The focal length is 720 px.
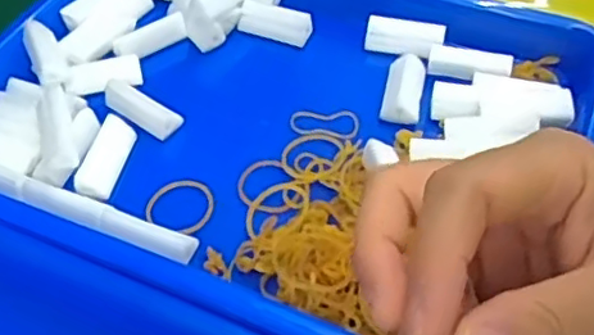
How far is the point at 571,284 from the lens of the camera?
202 mm

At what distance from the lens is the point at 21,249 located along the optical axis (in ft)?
1.054

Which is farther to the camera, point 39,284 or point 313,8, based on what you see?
point 313,8

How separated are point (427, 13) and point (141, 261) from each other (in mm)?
241

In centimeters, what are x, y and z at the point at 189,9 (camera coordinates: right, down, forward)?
(-6.6, -9.6, 43.0)

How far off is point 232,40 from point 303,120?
0.087m

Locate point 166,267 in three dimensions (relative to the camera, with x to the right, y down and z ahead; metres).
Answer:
(-0.057, 0.043, 0.308)

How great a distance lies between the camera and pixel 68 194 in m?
0.349

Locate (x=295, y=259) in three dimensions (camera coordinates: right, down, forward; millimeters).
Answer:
(-1, 42, 329)

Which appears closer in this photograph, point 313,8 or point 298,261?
point 298,261

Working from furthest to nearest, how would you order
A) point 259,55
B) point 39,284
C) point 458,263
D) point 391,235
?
point 259,55, point 39,284, point 391,235, point 458,263

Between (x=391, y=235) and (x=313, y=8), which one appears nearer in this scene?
(x=391, y=235)

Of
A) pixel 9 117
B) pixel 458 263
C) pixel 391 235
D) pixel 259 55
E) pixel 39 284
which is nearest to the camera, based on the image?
pixel 458 263

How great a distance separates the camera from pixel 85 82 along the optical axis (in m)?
0.400

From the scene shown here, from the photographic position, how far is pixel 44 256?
318 millimetres

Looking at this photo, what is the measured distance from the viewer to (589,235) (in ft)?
0.699

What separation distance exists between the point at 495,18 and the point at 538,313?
271mm

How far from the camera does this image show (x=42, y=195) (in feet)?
1.133

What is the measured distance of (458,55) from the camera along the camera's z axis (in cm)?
41.1

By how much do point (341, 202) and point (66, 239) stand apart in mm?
131

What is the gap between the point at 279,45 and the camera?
444mm
